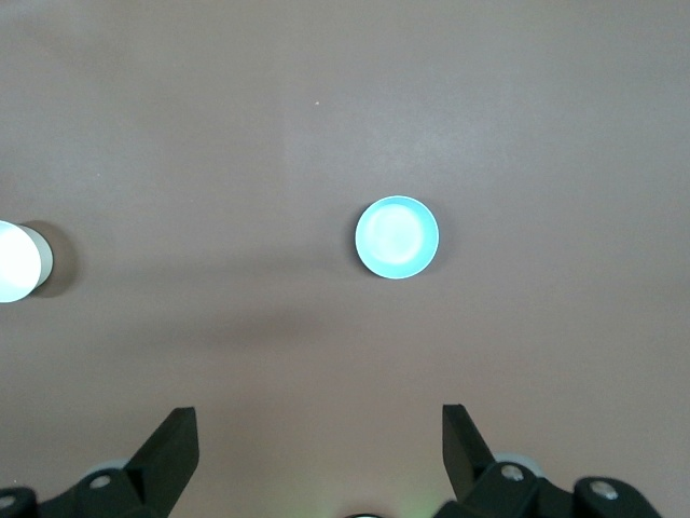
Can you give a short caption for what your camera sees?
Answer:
A robot gripper's black fingers above a plain grey-brown surface with a pale blue object and a white object on it.
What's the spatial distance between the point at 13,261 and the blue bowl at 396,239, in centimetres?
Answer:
57.2
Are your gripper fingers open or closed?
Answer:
Open
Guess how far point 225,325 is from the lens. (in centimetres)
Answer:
66.6
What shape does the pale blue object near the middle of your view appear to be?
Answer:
It looks round, like a circle.
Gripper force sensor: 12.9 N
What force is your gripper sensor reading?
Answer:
12.9 N
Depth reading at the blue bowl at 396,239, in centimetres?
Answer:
62.6
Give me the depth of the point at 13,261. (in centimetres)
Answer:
61.5
